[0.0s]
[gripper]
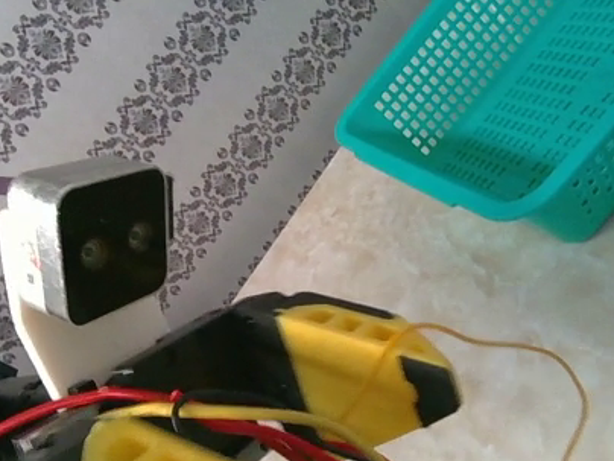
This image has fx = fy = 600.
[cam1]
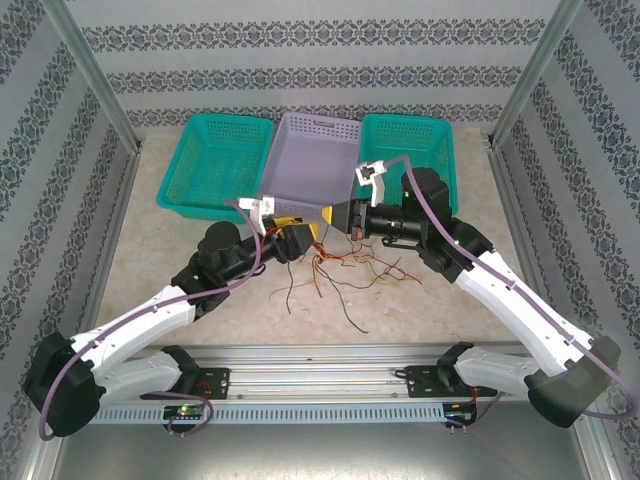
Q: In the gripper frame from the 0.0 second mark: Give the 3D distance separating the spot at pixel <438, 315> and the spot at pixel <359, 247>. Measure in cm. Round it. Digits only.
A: 14
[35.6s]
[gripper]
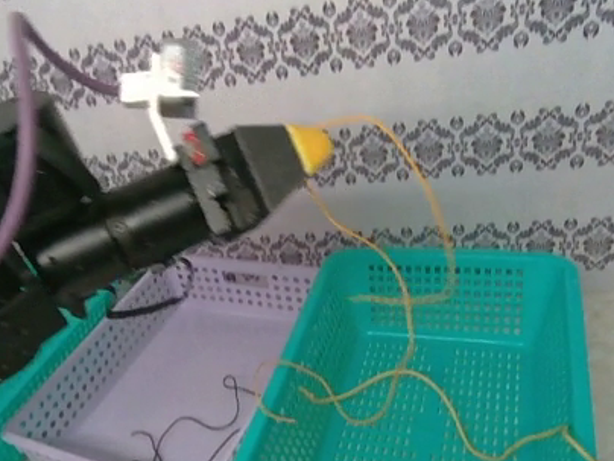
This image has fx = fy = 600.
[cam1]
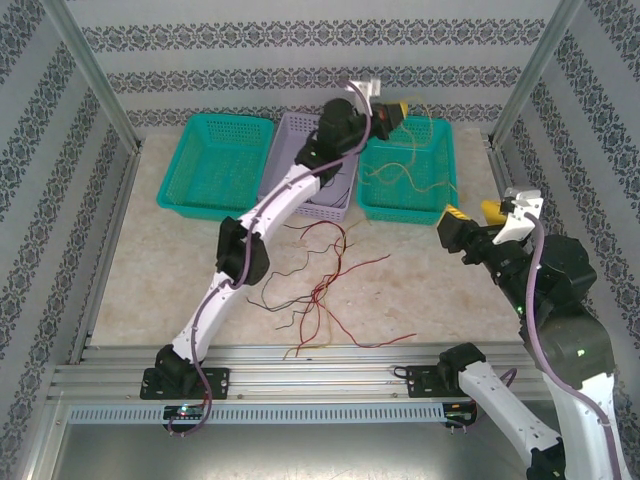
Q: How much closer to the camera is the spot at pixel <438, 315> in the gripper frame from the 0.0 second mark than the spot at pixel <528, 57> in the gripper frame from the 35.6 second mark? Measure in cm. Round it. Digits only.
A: 10
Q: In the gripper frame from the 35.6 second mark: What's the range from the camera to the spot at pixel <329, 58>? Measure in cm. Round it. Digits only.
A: 65
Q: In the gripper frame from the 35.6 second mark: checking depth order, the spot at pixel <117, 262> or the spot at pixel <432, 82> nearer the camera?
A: spot at pixel <117, 262>
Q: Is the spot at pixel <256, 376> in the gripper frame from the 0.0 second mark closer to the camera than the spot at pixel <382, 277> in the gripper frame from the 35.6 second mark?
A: Yes
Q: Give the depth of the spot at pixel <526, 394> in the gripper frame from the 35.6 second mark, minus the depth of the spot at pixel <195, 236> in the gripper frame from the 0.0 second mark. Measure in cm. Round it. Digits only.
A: -15
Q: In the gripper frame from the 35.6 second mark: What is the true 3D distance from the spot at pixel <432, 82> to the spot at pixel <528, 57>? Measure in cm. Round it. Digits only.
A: 9
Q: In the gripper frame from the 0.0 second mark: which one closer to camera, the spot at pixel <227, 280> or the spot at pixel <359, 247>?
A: spot at pixel <359, 247>
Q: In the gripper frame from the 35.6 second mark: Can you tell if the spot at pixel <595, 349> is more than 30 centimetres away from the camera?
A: Yes
